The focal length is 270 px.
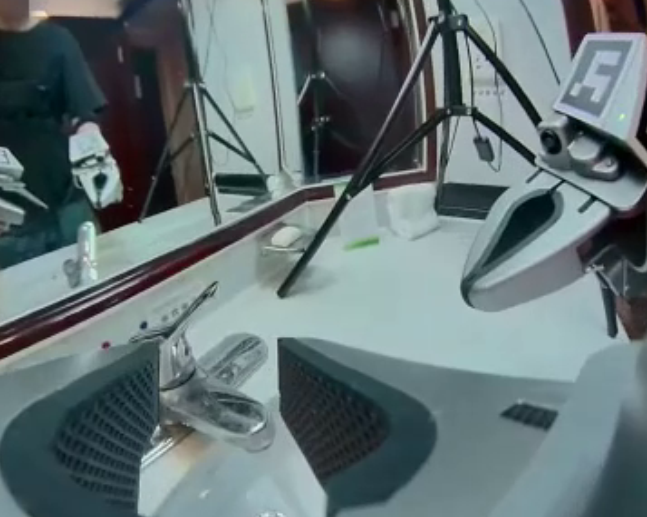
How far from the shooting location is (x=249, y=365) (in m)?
0.327

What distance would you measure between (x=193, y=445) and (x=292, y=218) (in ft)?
1.422

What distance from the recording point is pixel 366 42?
709 mm

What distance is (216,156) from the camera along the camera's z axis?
0.955 metres

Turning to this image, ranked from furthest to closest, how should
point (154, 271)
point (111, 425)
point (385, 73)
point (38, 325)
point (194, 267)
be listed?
point (385, 73), point (194, 267), point (154, 271), point (38, 325), point (111, 425)

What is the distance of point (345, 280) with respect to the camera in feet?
1.699

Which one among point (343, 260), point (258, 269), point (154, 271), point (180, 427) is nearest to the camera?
point (180, 427)

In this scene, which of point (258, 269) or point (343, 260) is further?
point (343, 260)

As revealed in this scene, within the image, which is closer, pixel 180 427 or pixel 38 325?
pixel 38 325

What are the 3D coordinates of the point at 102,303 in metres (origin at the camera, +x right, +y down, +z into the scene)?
(-0.224, 0.059, 0.227)

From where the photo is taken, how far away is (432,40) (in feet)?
1.149

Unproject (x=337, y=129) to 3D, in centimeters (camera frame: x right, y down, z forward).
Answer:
(6.3, -39.8, 82.6)

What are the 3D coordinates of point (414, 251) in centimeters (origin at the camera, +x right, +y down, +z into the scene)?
(19.5, -1.2, 62.0)

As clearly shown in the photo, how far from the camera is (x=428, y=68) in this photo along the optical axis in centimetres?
62.3

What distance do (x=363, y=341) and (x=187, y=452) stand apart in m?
0.246

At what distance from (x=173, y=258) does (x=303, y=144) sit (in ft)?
2.184

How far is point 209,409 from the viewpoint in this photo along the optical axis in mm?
200

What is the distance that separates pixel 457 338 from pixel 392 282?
15.5cm

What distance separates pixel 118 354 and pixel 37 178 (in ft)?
2.897

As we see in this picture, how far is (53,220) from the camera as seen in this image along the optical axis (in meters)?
0.570

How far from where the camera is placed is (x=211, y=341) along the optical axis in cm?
35.5

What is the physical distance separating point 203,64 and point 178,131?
360 mm

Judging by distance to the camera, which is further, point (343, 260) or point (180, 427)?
point (343, 260)
